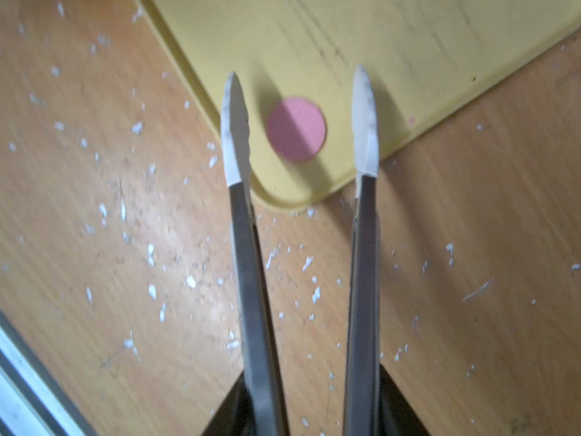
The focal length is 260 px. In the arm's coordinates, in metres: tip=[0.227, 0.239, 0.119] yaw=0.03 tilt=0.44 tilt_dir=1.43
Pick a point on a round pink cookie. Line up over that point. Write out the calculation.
Round pink cookie: pixel (295, 127)
Where the gripper would land: (296, 294)
Offset right in the picture ≈ -0.002 m
Offset up in the picture ≈ 0.118 m
Picture right, in the arm's axes = (cos(yaw), sin(yaw)) = (cos(0.03), sin(0.03)) = (1.000, 0.030)
Picture up, in the arm's axes = (-sin(yaw), cos(yaw)) = (-0.030, 1.000)
Move = offset right · picture right + offset up · picture up = -0.002 · (1.000, 0.030) + 0.118 · (-0.030, 1.000) = (-0.006, 0.118) m
New position = tip + move = (0.227, 0.239) + (-0.006, 0.118) = (0.221, 0.357) m
Distance to move = √((-0.006)² + 0.118²) = 0.118 m
Lined up already (within 0.02 m)? 0.118 ≥ 0.02, so no
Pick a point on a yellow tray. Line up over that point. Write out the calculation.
Yellow tray: pixel (436, 47)
Where the gripper would land: (296, 294)
Offset right in the picture ≈ 0.104 m
Offset up in the picture ≈ 0.177 m
Picture right, in the arm's axes = (cos(yaw), sin(yaw)) = (cos(0.03), sin(0.03)) = (1.000, 0.030)
Picture up, in the arm's axes = (-sin(yaw), cos(yaw)) = (-0.030, 1.000)
Move = offset right · picture right + offset up · picture up = 0.104 · (1.000, 0.030) + 0.177 · (-0.030, 1.000) = (0.099, 0.180) m
New position = tip + move = (0.227, 0.239) + (0.099, 0.180) = (0.326, 0.419) m
Distance to move = √(0.099² + 0.180²) = 0.205 m
Lined up already (within 0.02 m)? 0.205 ≥ 0.02, so no
